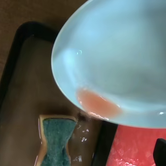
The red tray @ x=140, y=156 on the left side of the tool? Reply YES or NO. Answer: NO
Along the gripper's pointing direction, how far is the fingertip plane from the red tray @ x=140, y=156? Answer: 16.0 centimetres in the pointing direction.
